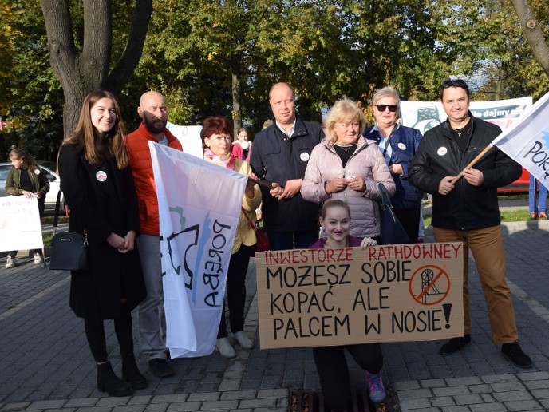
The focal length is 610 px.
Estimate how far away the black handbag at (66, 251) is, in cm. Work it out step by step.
Edge pixels: (68, 231), (68, 271)
True size ≈ 26.2 cm
Size in the image = 271 - 231 = 40 px
Distance = focal length * true size / size in the image = 610 * 26.2 / 40 = 399.6 cm
